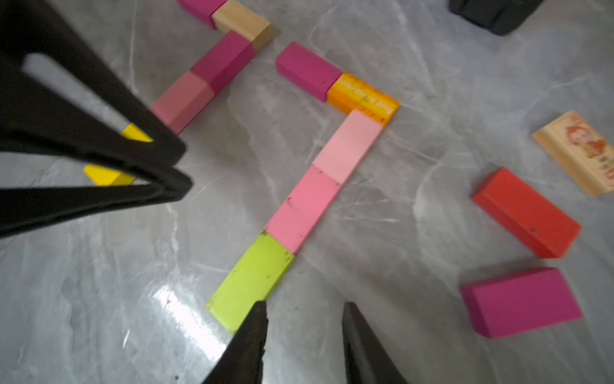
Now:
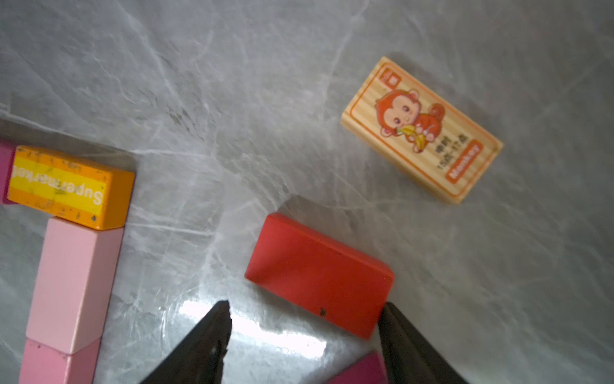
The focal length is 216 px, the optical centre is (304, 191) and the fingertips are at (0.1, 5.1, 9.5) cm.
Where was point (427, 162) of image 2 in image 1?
[594, 164]
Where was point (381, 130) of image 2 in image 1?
[568, 140]
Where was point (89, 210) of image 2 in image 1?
[381, 114]
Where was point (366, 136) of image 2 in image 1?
[555, 141]
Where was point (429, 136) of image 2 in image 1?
[596, 152]
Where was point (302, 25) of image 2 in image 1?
[513, 84]
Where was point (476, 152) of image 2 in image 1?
out of view
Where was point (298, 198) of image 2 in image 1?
[497, 162]
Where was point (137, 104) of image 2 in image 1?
[405, 81]
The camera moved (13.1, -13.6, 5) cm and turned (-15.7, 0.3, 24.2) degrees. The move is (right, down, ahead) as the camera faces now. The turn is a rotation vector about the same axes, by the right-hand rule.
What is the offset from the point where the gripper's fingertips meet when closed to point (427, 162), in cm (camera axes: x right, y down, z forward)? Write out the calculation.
In image 1: (594, 164)
Lens distortion: small
Corrected for the turn = (594, 164) rotated by (15.7, -0.3, -24.2) degrees = (583, -39)
Shift in y = -39 - 162 = -201 px
Pixels from centre = -39 - 191 = -230 px
Depth = (focal length · move down - pixels from centre · move ahead) / shift = (216 · (-13.6) - (-230) · 5) / (-201) = (-2937.6 - (-1150)) / (-201) = -1787.6 / (-201) = 8.9 cm
Right of the camera = (x - centre x) · depth / focal length = (427 - 304) · 8.9 / 216 = 5.1 cm
Down from the camera = (y - centre y) · depth / focal length = (162 - 191) · 8.9 / 216 = -1.2 cm
From the fingertips = (right, down, depth) - fingertips = (5.1, -1.2, 8.9) - (0.1, 5.1, 9.5) = (5.0, -6.3, -0.6) cm
Between the fingers? no
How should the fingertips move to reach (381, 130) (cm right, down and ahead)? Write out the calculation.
In image 1: (568, 140)
Lens distortion: small
Corrected for the turn = (568, 140) rotated by (15.7, -0.3, -24.2) degrees = (551, -57)
Shift in y = -57 - 130 = -187 px
Pixels from centre = -57 - 191 = -248 px
Depth = (focal length · move down - pixels from centre · move ahead) / shift = (216 · (-13.6) - (-248) · 5) / (-187) = (-2937.6 - (-1240)) / (-187) = -1697.6 / (-187) = 9.1 cm
Right of the camera ≈ 3.2 cm
Down from the camera ≈ -2.4 cm
From the fingertips = (right, down, depth) - fingertips = (3.2, -2.4, 9.1) - (0.1, 5.1, 9.5) = (3.1, -7.5, -0.4) cm
Between the fingers? no
